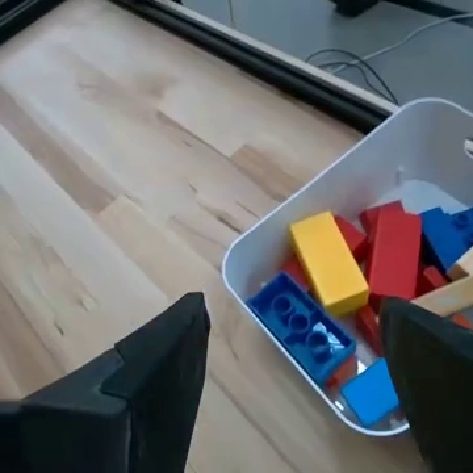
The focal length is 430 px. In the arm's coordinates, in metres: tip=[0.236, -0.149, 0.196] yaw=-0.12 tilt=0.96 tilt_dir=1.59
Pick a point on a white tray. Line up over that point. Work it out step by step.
White tray: pixel (422, 132)
Spot straight below the gripper: (334, 438)
Error right in the image: about 0.085 m
Error up in the image: about 0.191 m
Image right, in the arm's axes = (cos(yaw), sin(yaw)) = (cos(-0.12), sin(-0.12)) = (0.993, -0.120)
Image up, in the arm's axes = (-sin(yaw), cos(yaw)) = (0.120, 0.993)
Move = error right * image right + error up * image up = 0.085 * (0.993, -0.120) + 0.191 * (0.120, 0.993) = (0.107, 0.179) m
Goal = tip + move = (0.236, -0.149) + (0.107, 0.179) = (0.343, 0.030) m
Length of the move = sqrt(0.107^2 + 0.179^2) = 0.209 m
Lined up before moving (within 0.02 m)? 0.209 >= 0.02, so no
